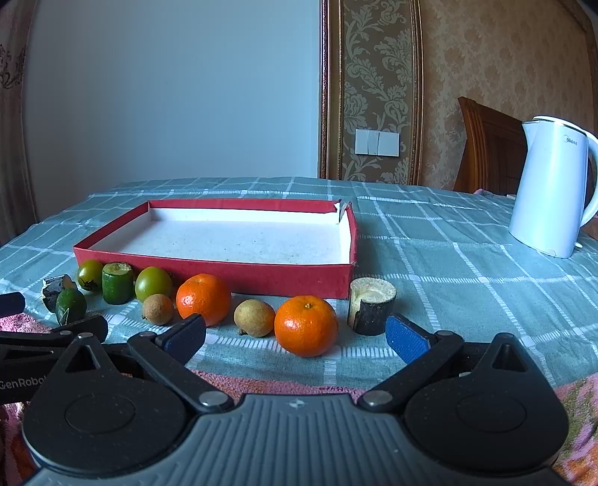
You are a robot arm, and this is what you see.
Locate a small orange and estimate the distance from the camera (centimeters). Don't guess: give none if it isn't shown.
(x=307, y=325), 16.5 centimeters
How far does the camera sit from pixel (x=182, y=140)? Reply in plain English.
It's roughly 85.5 centimeters from the lens.
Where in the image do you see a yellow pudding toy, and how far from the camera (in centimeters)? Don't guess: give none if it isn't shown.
none
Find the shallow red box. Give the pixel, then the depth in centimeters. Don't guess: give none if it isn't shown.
(x=232, y=275), 22.9 centimeters
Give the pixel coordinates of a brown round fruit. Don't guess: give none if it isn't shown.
(x=254, y=318)
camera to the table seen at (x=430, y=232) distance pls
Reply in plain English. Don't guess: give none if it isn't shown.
38.6 centimeters from the camera.
